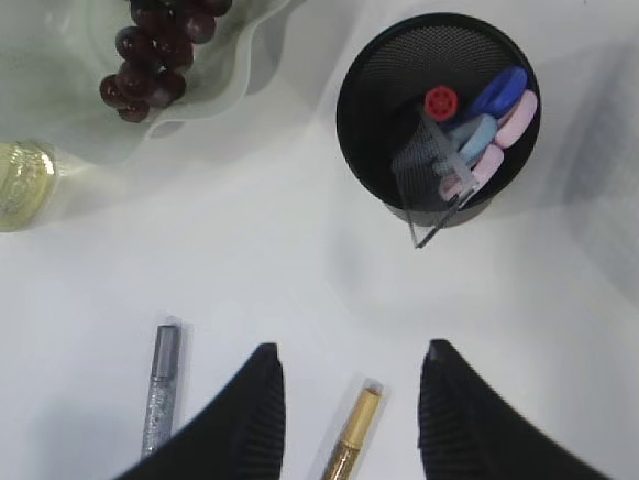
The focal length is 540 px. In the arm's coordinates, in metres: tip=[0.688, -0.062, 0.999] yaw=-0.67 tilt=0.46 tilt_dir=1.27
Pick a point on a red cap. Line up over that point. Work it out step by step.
Red cap: pixel (441, 99)
Going straight down, the gripper lands at: (401, 284)
Gap right in the picture: about 0.022 m
Gap up in the picture: about 0.077 m
Picture right, in the arm's axes = (cos(yaw), sin(yaw)) = (cos(-0.67), sin(-0.67)) = (0.784, -0.621)
Picture up, in the arm's axes = (-sin(yaw), cos(yaw)) = (0.621, 0.784)
Move = gap right * picture right + gap up * picture up = 0.022 * (0.784, -0.621) + 0.077 * (0.621, 0.784) = (0.065, 0.047) m
Goal = tip + move = (0.688, -0.062) + (0.065, 0.047) = (0.753, -0.015) m
Length of the move = sqrt(0.065^2 + 0.047^2) = 0.080 m
Lined up already (within 0.02 m)? 0.080 >= 0.02, so no
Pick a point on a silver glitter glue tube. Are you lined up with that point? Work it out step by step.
Silver glitter glue tube: pixel (165, 366)
Going straight down, the gripper lands at: (401, 284)
Gap right in the picture: about -0.144 m
Gap up in the picture: about -0.049 m
Picture right, in the arm's axes = (cos(yaw), sin(yaw)) = (cos(-0.67), sin(-0.67)) = (0.784, -0.621)
Picture up, in the arm's axes = (-sin(yaw), cos(yaw)) = (0.621, 0.784)
Move = gap right * picture right + gap up * picture up = -0.144 * (0.784, -0.621) + (-0.049) * (0.621, 0.784) = (-0.143, 0.051) m
Goal = tip + move = (0.688, -0.062) + (-0.143, 0.051) = (0.545, -0.011) m
Length of the move = sqrt((-0.143)^2 + 0.051^2) = 0.152 m
Lined up (within 0.02 m)? 0.152 >= 0.02, so no
